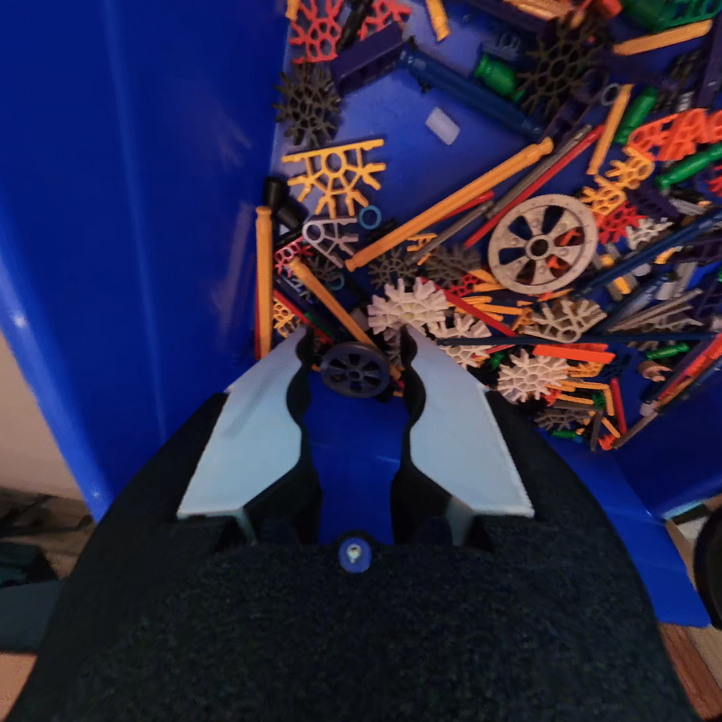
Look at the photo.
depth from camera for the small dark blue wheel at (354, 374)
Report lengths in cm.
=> 16.9 cm or so.
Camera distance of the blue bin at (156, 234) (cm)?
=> 6.8 cm from the camera.
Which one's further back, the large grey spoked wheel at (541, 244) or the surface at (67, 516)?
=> The surface at (67, 516), by depth.
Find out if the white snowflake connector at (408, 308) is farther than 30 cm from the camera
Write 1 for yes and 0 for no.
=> 0
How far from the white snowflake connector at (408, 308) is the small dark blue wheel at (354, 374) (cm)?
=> roughly 4.8 cm
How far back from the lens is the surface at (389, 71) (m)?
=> It's about 0.099 m away.
